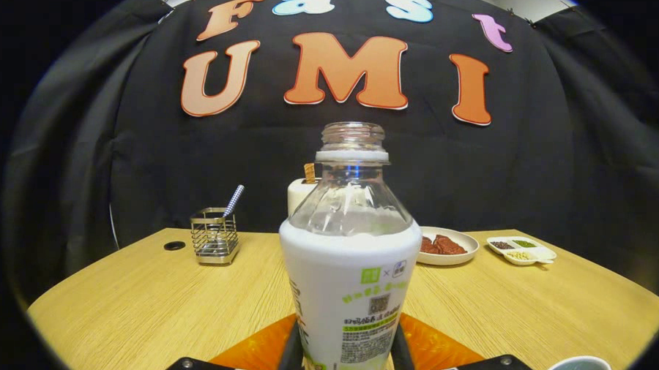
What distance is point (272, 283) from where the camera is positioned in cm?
31.9

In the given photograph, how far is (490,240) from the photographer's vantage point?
465 millimetres

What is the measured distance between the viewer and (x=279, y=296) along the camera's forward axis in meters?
0.282

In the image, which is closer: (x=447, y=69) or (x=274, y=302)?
(x=274, y=302)

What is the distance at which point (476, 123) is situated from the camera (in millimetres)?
627

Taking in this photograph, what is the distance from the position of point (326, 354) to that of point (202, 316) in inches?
8.42

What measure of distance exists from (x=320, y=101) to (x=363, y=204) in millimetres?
586

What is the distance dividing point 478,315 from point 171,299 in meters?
0.402

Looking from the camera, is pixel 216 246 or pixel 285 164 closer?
pixel 216 246

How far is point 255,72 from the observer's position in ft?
2.006

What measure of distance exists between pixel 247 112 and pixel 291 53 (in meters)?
0.240

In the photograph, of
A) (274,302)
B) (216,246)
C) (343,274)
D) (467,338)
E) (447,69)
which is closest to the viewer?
(343,274)

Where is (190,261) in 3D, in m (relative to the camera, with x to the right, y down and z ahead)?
(-0.268, 0.154, 0.377)

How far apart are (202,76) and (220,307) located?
753 millimetres

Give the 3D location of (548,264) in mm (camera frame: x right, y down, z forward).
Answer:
(443, 165, 305)

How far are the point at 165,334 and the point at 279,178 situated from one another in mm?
518

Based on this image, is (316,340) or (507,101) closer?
(316,340)

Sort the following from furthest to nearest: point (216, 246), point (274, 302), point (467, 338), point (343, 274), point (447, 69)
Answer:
1. point (447, 69)
2. point (216, 246)
3. point (274, 302)
4. point (467, 338)
5. point (343, 274)

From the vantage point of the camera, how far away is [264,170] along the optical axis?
63.8cm

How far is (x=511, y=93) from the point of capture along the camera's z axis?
620 mm

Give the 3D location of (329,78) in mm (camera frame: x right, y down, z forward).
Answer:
(-7, -339, 603)

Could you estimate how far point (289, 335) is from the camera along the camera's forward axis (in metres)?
0.103

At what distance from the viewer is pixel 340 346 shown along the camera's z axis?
0.272 feet
